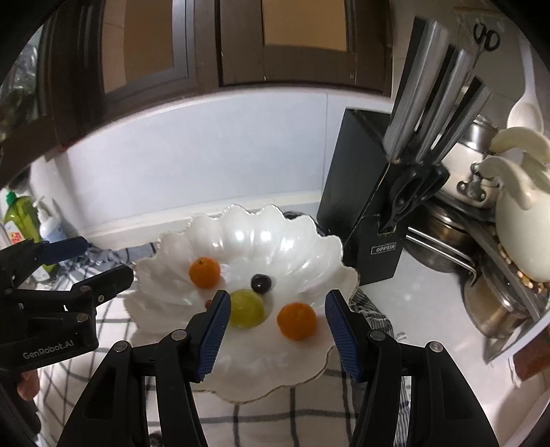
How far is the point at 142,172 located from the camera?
30.6cm

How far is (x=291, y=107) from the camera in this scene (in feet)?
0.950

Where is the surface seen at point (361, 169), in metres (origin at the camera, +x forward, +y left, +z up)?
(0.204, -0.088, 0.071)

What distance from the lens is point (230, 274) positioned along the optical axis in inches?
12.11

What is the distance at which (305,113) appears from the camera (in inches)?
11.81

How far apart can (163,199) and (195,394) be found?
0.325 m

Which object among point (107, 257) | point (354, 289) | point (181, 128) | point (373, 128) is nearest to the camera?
point (373, 128)

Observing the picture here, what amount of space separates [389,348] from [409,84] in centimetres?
16.7

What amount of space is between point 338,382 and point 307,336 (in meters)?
0.067

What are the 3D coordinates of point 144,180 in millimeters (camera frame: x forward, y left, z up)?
(315, 239, 101)

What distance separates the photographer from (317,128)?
0.319 metres

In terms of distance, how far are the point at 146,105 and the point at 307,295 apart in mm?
465

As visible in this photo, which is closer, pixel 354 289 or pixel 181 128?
pixel 354 289

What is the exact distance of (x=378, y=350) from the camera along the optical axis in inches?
2.56

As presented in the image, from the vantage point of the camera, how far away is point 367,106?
0.984 ft

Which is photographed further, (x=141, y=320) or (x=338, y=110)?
(x=338, y=110)

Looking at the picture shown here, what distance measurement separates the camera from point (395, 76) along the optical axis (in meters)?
0.301

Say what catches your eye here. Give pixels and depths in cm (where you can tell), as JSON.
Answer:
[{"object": "oranges", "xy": [205, 272], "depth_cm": 27.5}, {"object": "white scalloped bowl", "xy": [241, 227], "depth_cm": 33.3}, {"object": "cream kettle", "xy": [523, 213]}, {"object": "black knife block", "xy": [361, 193], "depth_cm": 21.3}]
